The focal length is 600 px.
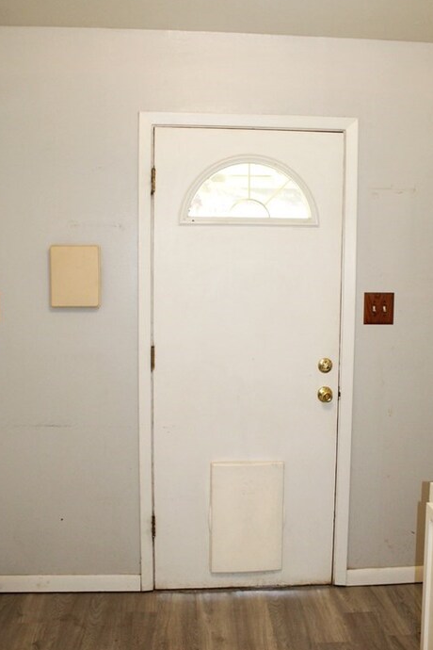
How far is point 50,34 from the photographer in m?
2.50

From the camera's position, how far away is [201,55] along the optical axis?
98.6 inches

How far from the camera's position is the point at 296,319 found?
2.59m

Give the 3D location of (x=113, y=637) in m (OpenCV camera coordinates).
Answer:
(-0.40, 1.23, 2.38)

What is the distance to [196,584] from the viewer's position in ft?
8.85

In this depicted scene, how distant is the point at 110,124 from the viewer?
2.52m

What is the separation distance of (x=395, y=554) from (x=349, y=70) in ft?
7.14

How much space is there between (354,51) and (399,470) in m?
1.86

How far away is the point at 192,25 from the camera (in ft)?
7.98

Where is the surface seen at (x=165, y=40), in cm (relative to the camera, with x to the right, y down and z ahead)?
(-21, -118, 249)

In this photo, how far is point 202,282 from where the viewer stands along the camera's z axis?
2.57 m

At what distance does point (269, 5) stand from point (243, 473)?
189cm

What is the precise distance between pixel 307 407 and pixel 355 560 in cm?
76

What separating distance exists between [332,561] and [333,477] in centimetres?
40

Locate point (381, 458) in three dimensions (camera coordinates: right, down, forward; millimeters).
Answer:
(752, 605, 2677)

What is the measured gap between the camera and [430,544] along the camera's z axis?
1.94 meters

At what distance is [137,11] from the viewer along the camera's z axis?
2304 mm

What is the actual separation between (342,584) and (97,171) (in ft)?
6.98
